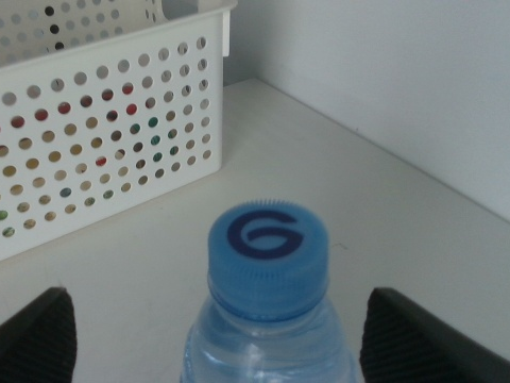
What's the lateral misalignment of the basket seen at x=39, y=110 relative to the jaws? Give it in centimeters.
left: 10.8
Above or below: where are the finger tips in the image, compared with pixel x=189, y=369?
above
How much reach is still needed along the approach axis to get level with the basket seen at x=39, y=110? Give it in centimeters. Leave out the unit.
21.0
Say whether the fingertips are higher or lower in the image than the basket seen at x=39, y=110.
lower
